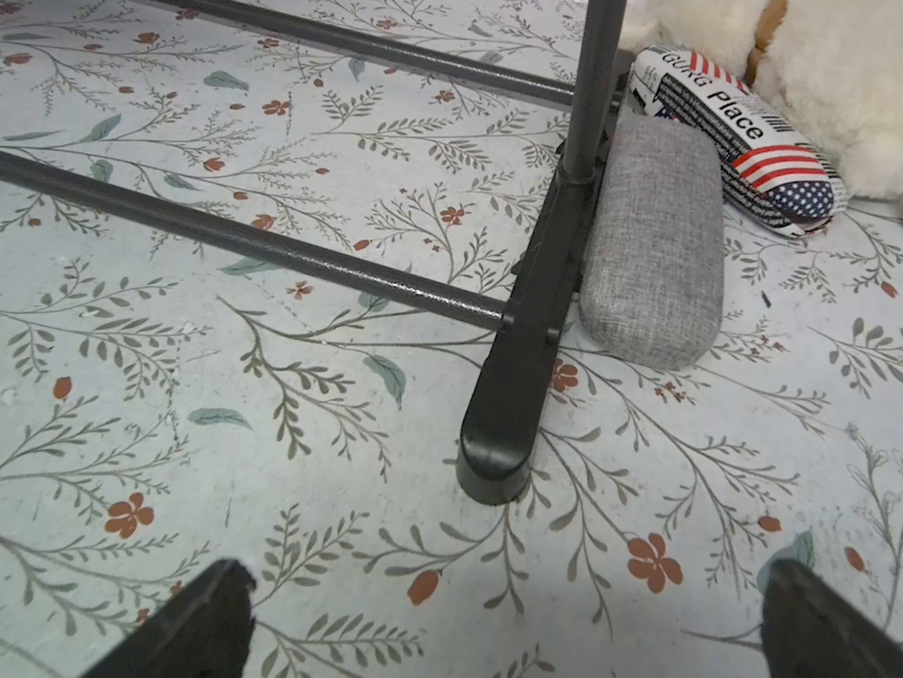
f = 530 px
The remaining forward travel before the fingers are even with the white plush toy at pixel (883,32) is 254 millimeters.
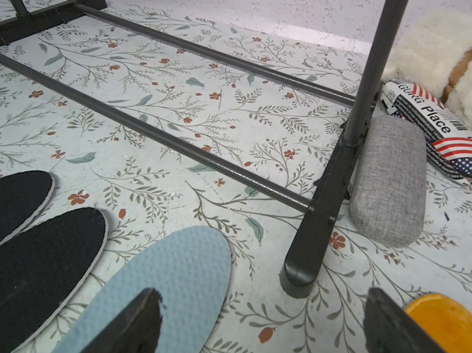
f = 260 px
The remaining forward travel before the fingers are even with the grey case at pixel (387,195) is 128 millimeters.
